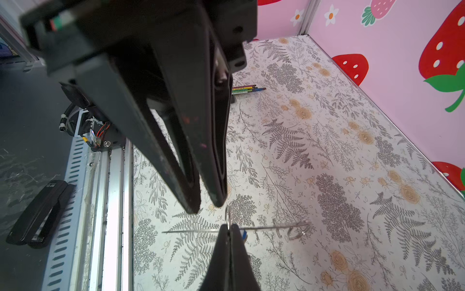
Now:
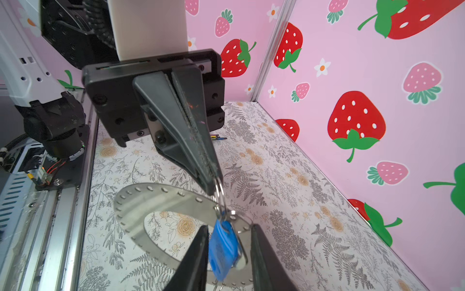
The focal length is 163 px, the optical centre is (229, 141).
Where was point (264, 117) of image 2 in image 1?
[316, 55]
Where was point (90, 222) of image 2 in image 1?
[137, 180]
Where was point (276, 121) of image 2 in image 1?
[333, 59]
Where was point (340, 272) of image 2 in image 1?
[406, 251]
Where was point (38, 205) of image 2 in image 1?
[95, 164]
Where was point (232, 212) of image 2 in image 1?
moved
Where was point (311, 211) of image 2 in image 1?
[373, 177]
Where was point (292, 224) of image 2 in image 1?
[345, 191]
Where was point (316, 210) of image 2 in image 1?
[381, 175]
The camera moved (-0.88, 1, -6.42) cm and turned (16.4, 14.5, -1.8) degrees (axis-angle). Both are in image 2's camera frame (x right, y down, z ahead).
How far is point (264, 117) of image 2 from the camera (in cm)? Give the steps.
Same point in image 1: (316, 55)
Lens distortion: small, but non-square pixels can throw off triangulation
Depth ≈ 82.0 cm
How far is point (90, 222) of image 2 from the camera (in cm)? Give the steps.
Same point in image 1: (137, 180)
Lens distortion: small, but non-square pixels can throw off triangulation
Depth ≈ 32.2 cm
